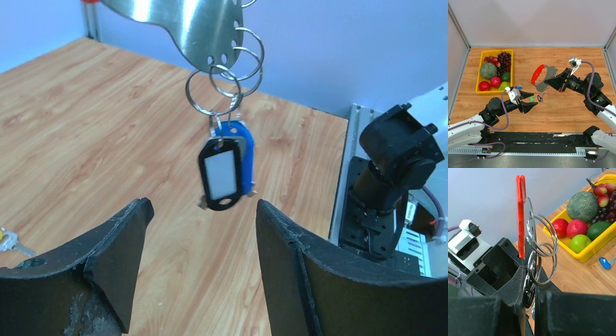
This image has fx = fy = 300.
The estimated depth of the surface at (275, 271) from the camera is 107 mm.
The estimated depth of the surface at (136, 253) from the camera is 122 mm.
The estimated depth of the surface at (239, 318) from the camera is 330 mm.
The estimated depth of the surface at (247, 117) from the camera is 623 mm.
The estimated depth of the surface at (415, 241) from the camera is 447 mm.
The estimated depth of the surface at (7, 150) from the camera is 452 mm.
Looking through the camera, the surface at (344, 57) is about 668 mm away.
